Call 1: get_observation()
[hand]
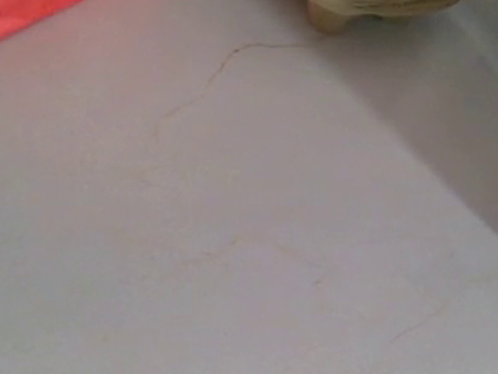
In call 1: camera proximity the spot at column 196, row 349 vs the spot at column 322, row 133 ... The spot at column 196, row 349.
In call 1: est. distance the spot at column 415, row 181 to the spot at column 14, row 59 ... 0.200 metres.
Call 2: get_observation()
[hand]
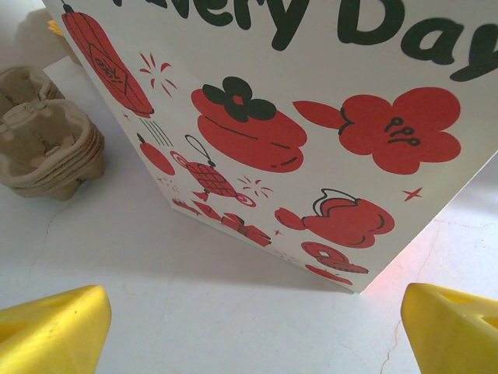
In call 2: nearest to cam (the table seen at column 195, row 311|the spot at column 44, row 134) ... The table seen at column 195, row 311.
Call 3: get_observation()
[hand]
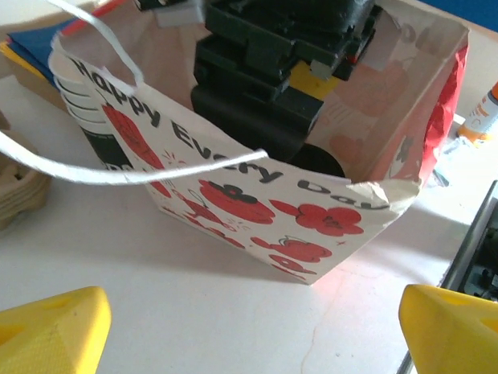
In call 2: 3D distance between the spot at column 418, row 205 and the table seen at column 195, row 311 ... 0.214 metres.
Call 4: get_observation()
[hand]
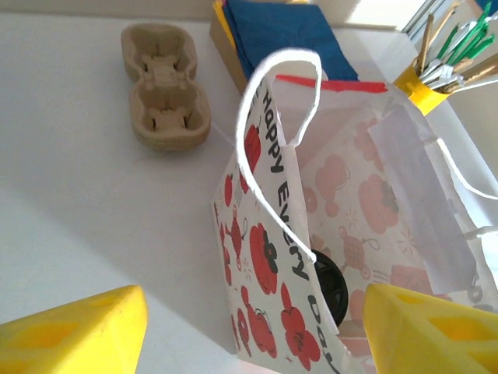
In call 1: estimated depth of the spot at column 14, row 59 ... 0.339 metres.
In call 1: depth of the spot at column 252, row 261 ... 0.309 metres.
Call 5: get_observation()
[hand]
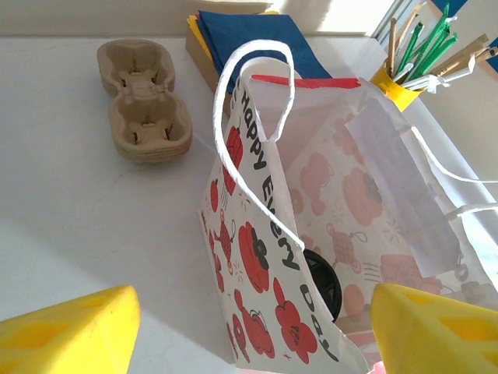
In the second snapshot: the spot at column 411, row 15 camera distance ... 0.078 metres.
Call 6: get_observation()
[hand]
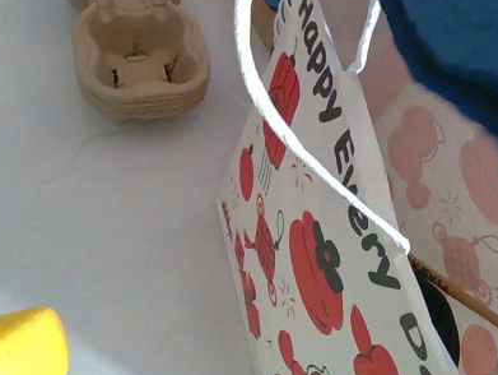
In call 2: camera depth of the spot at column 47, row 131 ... 0.356 metres.
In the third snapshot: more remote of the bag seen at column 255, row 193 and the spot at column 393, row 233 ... The spot at column 393, row 233.
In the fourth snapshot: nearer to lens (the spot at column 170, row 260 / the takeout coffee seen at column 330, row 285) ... The takeout coffee seen at column 330, row 285.
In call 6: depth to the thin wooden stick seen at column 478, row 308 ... 0.295 metres.
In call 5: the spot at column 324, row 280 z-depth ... 0.307 metres.
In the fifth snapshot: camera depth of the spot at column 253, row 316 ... 0.266 metres.
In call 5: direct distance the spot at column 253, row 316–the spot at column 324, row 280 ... 0.085 metres.
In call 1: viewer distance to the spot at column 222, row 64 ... 0.353 metres.
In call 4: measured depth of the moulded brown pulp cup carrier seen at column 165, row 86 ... 0.432 metres.
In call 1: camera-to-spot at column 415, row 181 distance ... 0.338 metres.
